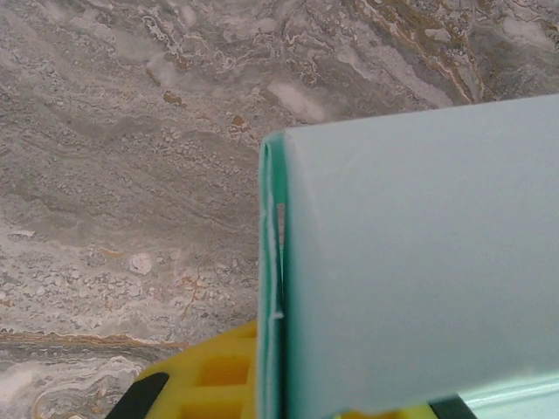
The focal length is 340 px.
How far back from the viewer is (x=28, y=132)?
0.520 feet

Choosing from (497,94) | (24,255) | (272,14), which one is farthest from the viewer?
(497,94)

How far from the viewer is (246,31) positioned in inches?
7.08

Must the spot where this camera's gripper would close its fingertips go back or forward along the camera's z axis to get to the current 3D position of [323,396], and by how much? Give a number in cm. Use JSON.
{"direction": "back", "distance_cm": 3.6}

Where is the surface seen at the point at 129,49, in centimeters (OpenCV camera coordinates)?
(-7.7, -8.0, 16.9)

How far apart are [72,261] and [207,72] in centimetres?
11.3

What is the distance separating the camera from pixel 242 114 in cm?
17.7

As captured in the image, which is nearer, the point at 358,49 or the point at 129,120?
the point at 129,120

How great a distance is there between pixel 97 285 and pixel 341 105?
15.4cm

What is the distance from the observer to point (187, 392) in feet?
0.19

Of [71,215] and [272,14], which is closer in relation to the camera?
[71,215]

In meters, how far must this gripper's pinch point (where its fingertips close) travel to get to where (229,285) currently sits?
0.08

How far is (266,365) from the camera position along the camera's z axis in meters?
0.07

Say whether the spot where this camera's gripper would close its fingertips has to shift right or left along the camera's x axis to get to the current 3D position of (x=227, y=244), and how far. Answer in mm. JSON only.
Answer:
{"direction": "left", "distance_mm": 30}

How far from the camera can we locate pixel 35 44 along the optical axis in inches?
6.34

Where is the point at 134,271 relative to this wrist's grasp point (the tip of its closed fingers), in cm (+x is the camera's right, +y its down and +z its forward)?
(-7.3, -0.5, 7.1)

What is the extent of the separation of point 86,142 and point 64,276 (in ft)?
0.21

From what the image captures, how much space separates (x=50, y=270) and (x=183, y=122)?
0.306ft

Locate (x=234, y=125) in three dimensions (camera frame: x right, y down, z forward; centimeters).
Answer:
(-2.5, -4.4, 17.6)

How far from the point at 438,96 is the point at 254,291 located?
15.2 cm

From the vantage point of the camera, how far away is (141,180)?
0.17 meters

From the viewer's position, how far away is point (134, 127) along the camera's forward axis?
16.7 centimetres

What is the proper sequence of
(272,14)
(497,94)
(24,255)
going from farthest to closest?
(497,94) > (272,14) > (24,255)

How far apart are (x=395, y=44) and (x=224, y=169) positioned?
0.12 m

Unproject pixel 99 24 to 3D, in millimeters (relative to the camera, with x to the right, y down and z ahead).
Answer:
(-91, -91, 167)

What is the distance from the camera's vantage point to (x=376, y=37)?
0.635 ft

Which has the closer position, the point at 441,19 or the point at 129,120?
the point at 129,120
